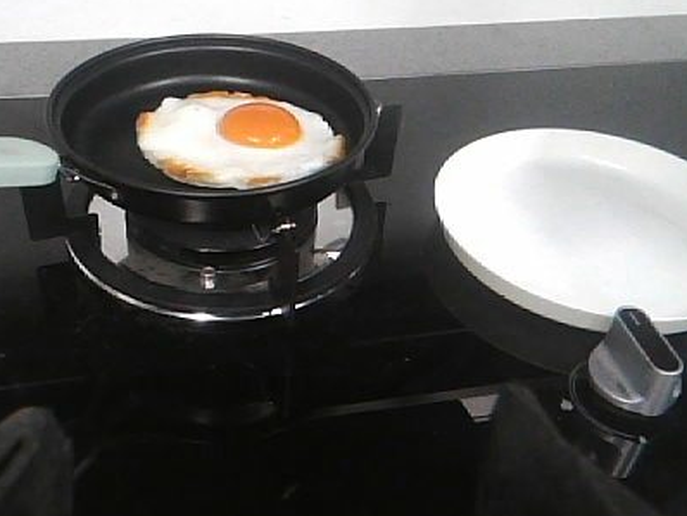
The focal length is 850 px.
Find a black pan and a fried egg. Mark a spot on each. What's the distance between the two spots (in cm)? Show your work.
Black pan: at (102, 118), depth ≈ 45.9 cm
Fried egg: at (240, 137), depth ≈ 43.6 cm
Gap in the image plane ≈ 7.7 cm
Depth gap = 45.9 - 43.6 = 2.3 cm
Total distance = √(gap in the image plane² + depth gap²) = √(7.7² + 2.3²) = 8.0 cm
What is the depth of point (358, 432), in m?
0.383
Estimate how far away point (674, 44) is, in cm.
74.2
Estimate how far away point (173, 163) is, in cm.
41.8
